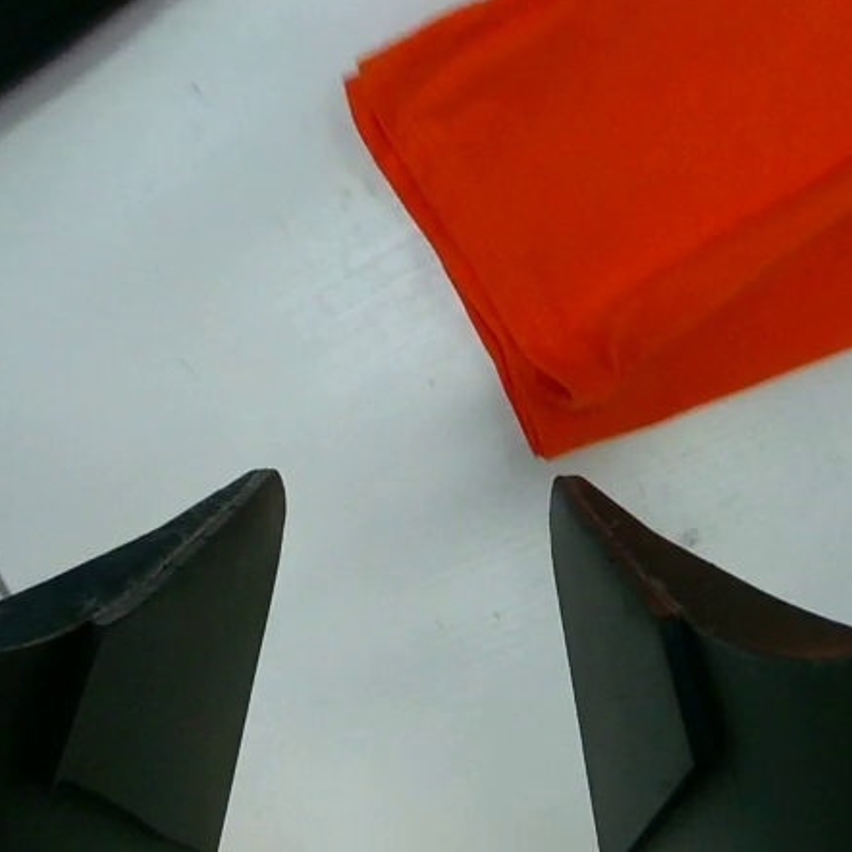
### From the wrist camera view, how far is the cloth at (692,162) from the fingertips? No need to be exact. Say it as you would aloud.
nineteen centimetres

